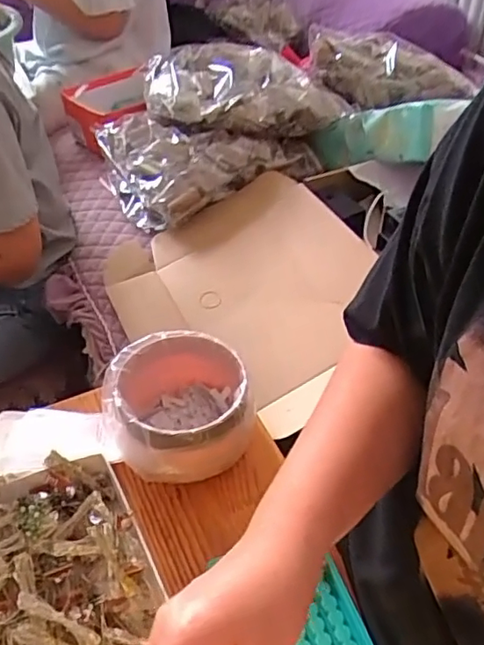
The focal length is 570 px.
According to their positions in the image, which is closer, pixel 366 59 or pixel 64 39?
pixel 366 59

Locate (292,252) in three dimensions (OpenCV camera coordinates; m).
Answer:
(0.074, -0.102, 0.855)

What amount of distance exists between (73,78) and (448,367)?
53.28 inches

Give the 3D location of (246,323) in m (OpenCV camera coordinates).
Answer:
(0.006, 0.002, 0.777)

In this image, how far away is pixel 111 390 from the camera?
0.499 m

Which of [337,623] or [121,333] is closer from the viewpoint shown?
[337,623]

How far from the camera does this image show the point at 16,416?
0.562 m

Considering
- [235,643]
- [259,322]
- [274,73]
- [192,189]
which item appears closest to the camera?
[235,643]

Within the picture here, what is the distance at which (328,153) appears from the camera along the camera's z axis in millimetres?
984

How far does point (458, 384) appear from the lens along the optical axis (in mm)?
302

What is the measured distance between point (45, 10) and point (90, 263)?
27.37 inches

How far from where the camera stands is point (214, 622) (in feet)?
0.874

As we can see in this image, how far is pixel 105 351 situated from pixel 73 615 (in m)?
0.438

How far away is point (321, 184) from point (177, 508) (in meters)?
0.591

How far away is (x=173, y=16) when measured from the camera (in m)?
1.807

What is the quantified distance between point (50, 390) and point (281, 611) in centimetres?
91.1

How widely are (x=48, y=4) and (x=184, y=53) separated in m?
0.450

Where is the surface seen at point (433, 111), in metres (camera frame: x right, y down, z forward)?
(0.279, -0.307, 0.862)

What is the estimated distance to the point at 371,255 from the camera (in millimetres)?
842

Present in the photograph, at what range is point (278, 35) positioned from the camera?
166.4 centimetres

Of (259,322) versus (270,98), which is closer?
(259,322)

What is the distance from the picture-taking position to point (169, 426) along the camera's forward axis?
21.65 inches

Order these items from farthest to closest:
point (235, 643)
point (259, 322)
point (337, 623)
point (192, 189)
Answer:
1. point (192, 189)
2. point (259, 322)
3. point (337, 623)
4. point (235, 643)
